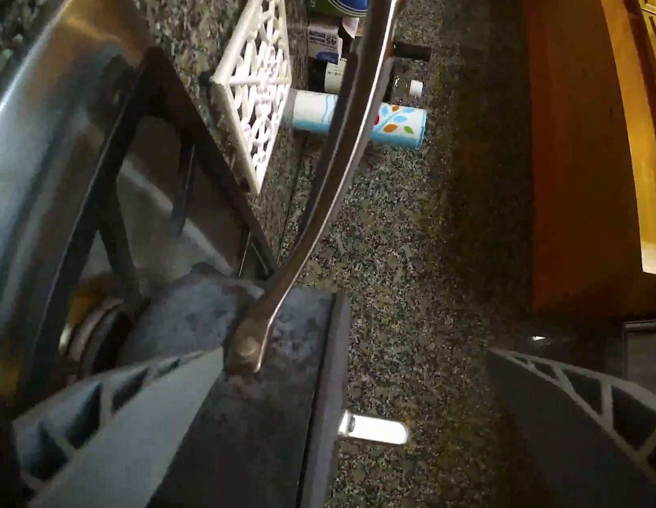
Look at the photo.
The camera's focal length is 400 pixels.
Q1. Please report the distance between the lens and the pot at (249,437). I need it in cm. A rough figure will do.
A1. Approximately 16 cm.

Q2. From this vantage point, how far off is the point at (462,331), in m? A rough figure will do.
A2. That's 0.65 m.

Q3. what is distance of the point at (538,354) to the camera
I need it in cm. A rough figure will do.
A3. It's about 63 cm away.

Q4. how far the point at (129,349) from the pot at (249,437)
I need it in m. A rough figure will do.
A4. Straight line: 0.07 m.

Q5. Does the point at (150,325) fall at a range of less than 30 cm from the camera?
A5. Yes.

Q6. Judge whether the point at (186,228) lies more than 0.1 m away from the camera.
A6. Yes.

